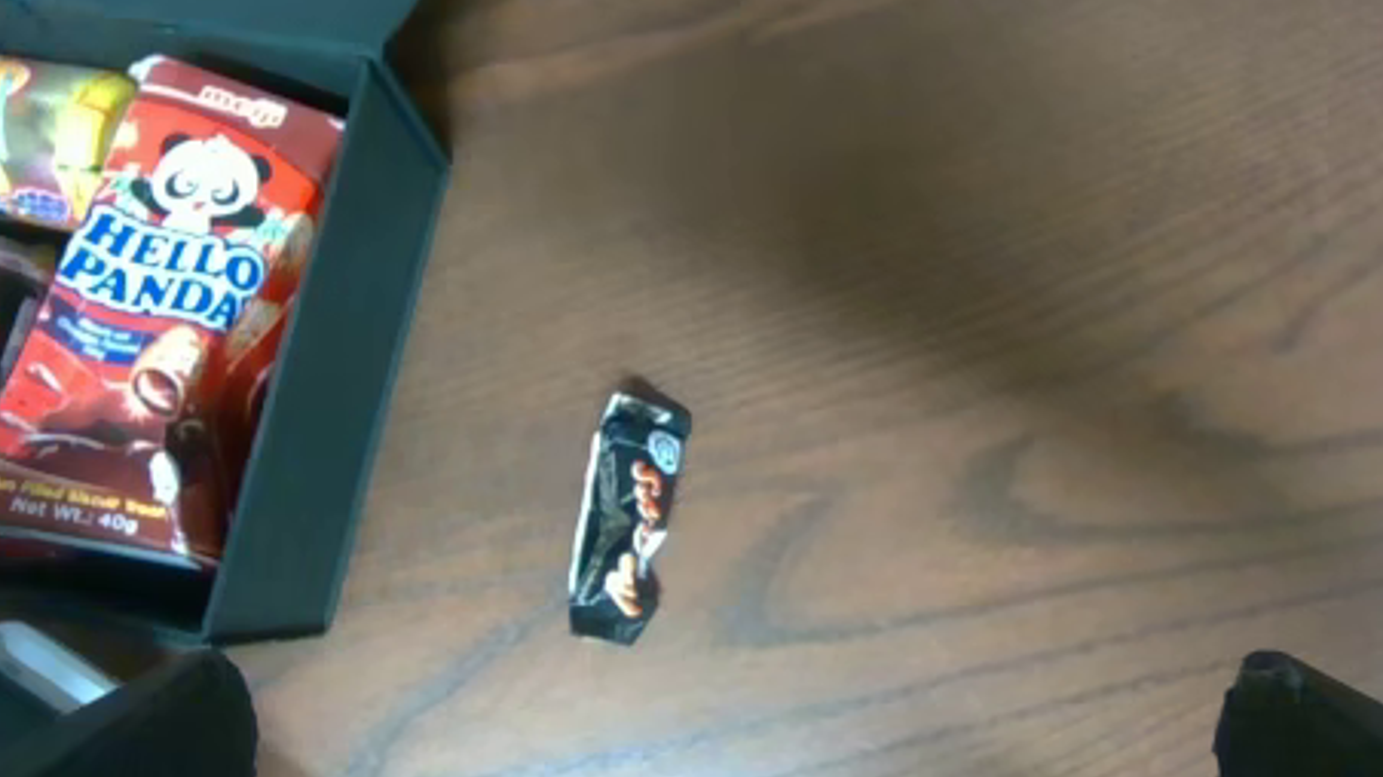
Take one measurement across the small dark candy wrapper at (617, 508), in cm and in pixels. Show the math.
True span ≈ 3.2 cm
Edge pixels: (582, 502), (669, 519)
Span in pixels = √((669 - 582)² + (519 - 502)²) = 89 px
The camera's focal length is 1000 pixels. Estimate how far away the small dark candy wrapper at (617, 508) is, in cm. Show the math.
Depth = focal length · true span / span in pixels = 1000 · 3.2 / 89 = 36.0 cm
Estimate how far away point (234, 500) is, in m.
0.286
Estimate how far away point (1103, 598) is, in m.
0.349
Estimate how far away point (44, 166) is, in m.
0.315
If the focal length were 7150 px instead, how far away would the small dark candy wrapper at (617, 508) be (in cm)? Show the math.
Depth = focal length · true span / span in pixels = 7150 · 3.2 / 89 = 257.1 cm
